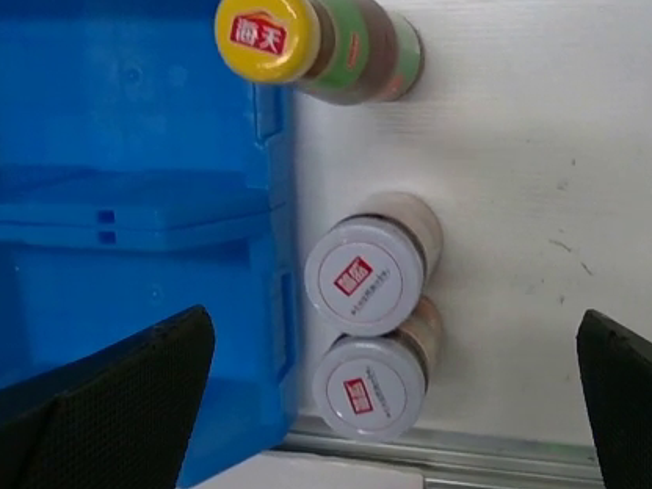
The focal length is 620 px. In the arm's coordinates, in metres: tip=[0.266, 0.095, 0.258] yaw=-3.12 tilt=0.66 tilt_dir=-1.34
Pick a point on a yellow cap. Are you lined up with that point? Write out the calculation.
Yellow cap: at (267, 21)
Going straight down, the gripper lands at: (473, 186)
Gap right in the picture ≈ -0.052 m
Gap up in the picture ≈ 0.076 m
Picture right, in the arm's axes = (cos(yaw), sin(yaw)) = (cos(-3.12), sin(-3.12)) = (-1.000, -0.022)
Picture up, in the arm's axes = (-sin(yaw), cos(yaw)) = (0.022, -1.000)
Move = gap right × picture right + gap up × picture up = -0.052 × (-1.000, -0.022) + 0.076 × (0.022, -1.000) = (0.054, -0.075) m
New position = tip + move = (0.266, 0.095) + (0.054, -0.075) = (0.320, 0.020) m
Length of the move = √(0.054² + (-0.075)²) = 0.092 m
Lined up (within 0.02 m)? 0.092 ≥ 0.02, so no
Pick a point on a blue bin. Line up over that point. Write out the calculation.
Blue bin: at (107, 174)
Going straight down, the gripper lands at: (473, 186)
Gap right in the picture ≈ -0.242 m
Gap up in the picture ≈ 0.004 m
Picture right, in the arm's axes = (cos(yaw), sin(yaw)) = (cos(-3.12), sin(-3.12)) = (-1.000, -0.022)
Picture up, in the arm's axes = (-sin(yaw), cos(yaw)) = (0.022, -1.000)
Move = gap right × picture right + gap up × picture up = -0.242 × (-1.000, -0.022) + 0.004 × (0.022, -1.000) = (0.242, 0.001) m
New position = tip + move = (0.266, 0.095) + (0.242, 0.001) = (0.508, 0.096) m
Length of the move = √(0.242² + 0.001²) = 0.242 m
Lined up to begin with (within 0.02 m)? 0.242 ≥ 0.02, so no
